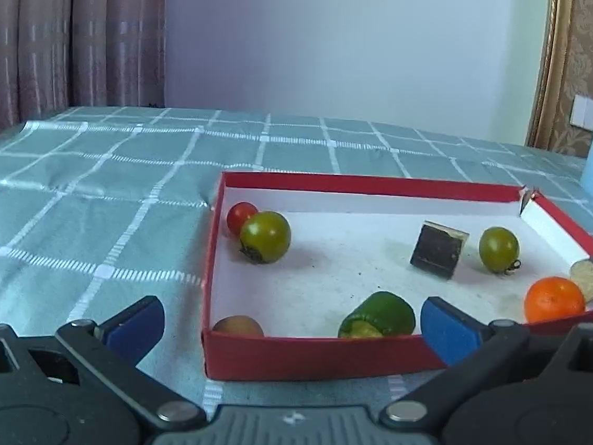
If the orange fruit located at 552,297 were moved slightly rightward in the frame, would it get farther from the small red tomato located at 241,212 in the image?
Answer:
yes
Seen from the camera, which direction should I sweep my arm to get from the small red tomato located at 241,212 over to the orange fruit located at 552,297: left or right?
Answer:
right
